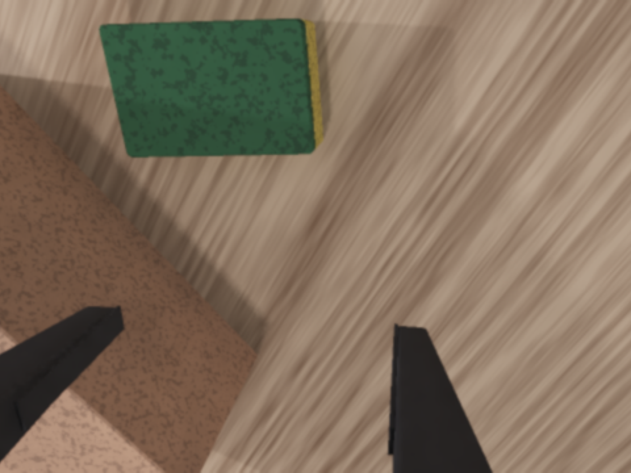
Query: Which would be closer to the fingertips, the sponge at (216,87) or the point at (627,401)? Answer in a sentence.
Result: Closer one's the sponge at (216,87).
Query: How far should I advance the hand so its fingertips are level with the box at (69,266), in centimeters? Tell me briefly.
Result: 10.5 cm forward.
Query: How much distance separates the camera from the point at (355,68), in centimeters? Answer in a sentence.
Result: The camera is 23.6 cm from the point at (355,68).
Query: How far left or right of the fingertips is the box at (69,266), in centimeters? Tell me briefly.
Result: Something like 11.8 cm left.
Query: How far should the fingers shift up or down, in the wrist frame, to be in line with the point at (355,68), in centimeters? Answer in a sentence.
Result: Jog 4.2 cm up.
